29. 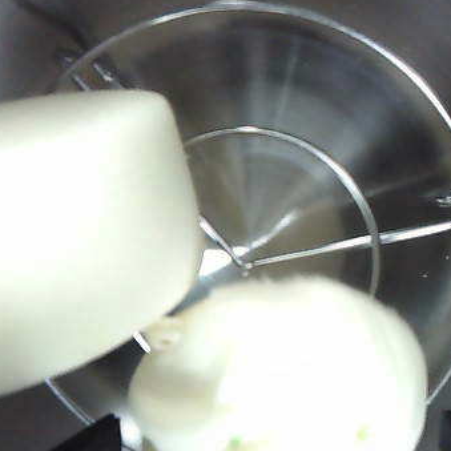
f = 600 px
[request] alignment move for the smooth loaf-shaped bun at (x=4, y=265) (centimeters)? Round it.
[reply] 4 cm to the left, 4 cm up
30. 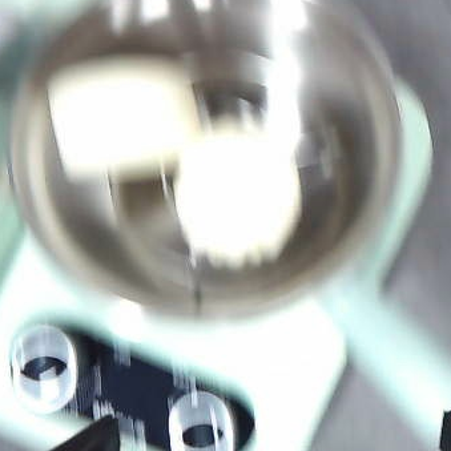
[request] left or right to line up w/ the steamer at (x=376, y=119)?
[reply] right
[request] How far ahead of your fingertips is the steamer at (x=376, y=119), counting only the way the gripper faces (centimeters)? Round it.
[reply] approx. 14 cm
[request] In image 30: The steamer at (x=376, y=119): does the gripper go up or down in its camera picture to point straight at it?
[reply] up
